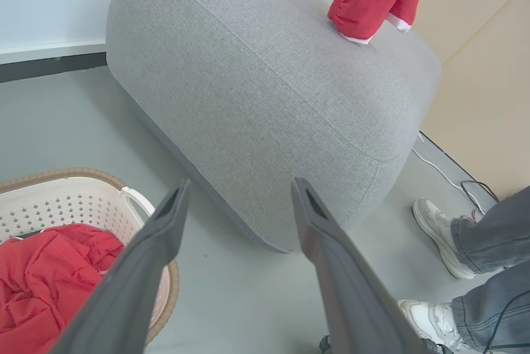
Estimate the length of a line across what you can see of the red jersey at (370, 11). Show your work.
Actual span ≈ 14.1 cm
Edges: (328, 11), (416, 11)
Apparent span = 416 − 328 = 88 px
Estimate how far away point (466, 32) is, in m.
1.153
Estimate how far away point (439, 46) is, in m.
1.244
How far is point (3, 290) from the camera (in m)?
0.289
